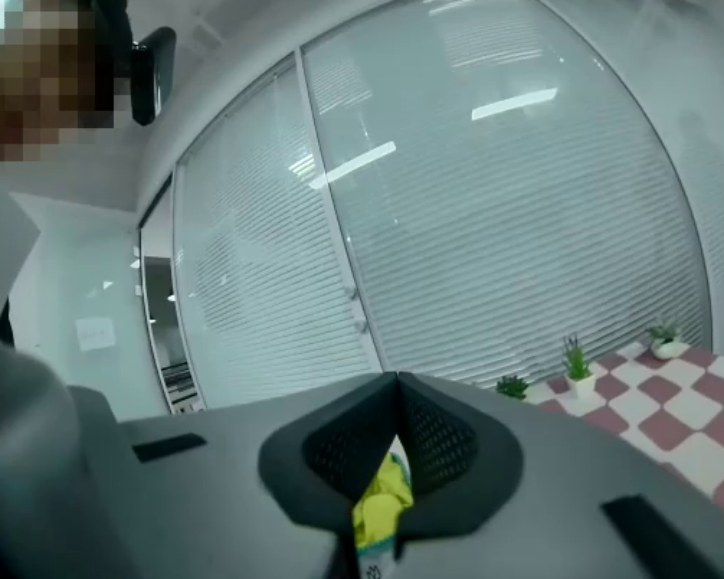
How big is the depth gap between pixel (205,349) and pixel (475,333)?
~0.501 m.

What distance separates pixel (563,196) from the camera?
~0.371 m.

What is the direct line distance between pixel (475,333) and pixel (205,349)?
~1.207 m.

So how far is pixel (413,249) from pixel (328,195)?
~0.310 m.

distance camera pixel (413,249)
~0.558 m.

